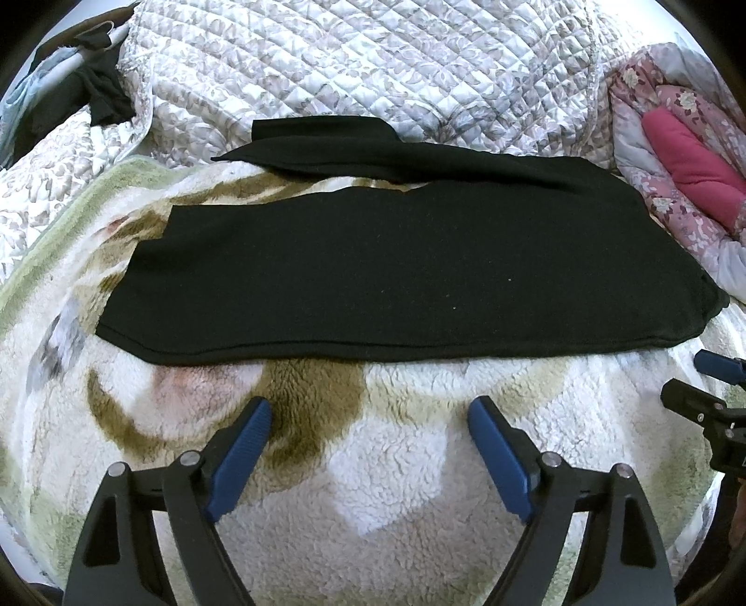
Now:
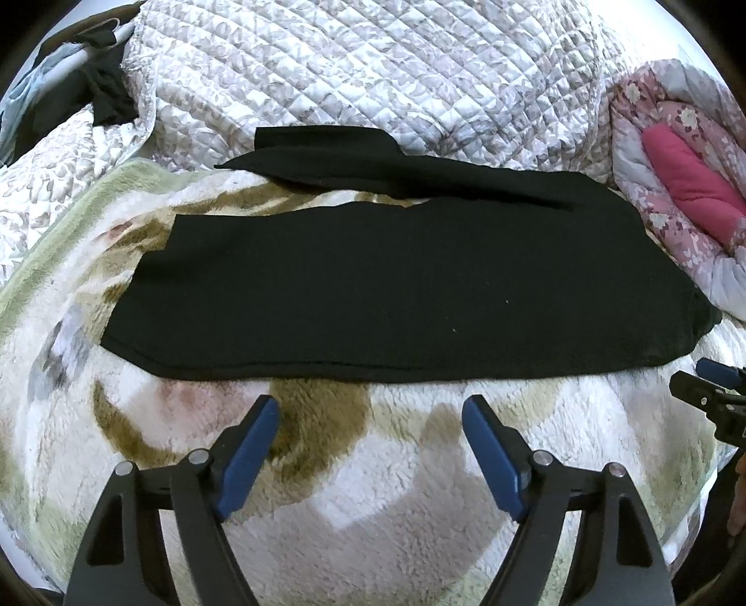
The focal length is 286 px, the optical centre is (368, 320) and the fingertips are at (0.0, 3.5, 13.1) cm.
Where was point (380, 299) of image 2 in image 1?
[377, 278]
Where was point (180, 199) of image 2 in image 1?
[177, 191]
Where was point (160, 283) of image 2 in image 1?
[155, 272]
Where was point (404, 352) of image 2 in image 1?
[401, 329]
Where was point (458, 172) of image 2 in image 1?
[458, 157]
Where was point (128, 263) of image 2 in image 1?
[125, 254]
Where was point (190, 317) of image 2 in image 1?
[185, 302]
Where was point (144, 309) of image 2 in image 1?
[139, 298]
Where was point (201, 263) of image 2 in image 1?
[196, 250]
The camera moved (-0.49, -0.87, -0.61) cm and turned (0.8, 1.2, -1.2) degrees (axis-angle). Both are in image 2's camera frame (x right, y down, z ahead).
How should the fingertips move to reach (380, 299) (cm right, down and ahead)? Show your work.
In image 1: (377, 278)
Lens distortion: small
With the camera's turn undone = (377, 278) rotated by (-0.8, -1.2, 1.2) degrees = (372, 282)
Parallax in y = 282 - 299 = -17 px
Pixels from centre = 282 - 320 = -38 px
Depth = (focal length * move down - pixels from centre * move ahead) / parallax = (286 * (-0.87) - (-38) * (-0.61)) / (-17) = (-248.82 - 23.18) / (-17) = -272 / (-17) = 16.0 cm
Right of the camera = (x - centre x) * depth / focal length = (380 - 368) * 16.0 / 286 = 0.7 cm
Down from the camera = (y - centre y) * depth / focal length = (299 - 320) * 16.0 / 286 = -1.2 cm
From the fingertips = (right, down, depth) - fingertips = (0.7, -1.2, 16.0) - (0.0, 3.5, 13.1) = (0.7, -4.7, 2.9) cm
If I closed now, would that point be between the fingertips? no
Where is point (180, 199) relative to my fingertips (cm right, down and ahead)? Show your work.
In image 1: (177, 191)
Lens distortion: too large to triangulate
Estimated depth ~ 21.2 cm
Right of the camera ~ -18.0 cm
Down from the camera ~ -11.5 cm
From the fingertips = (right, down, depth) - fingertips = (-18.0, -11.5, 21.2) - (0.0, 3.5, 13.1) = (-18.0, -15.0, 8.1) cm
If I closed now, would that point be between the fingertips? no
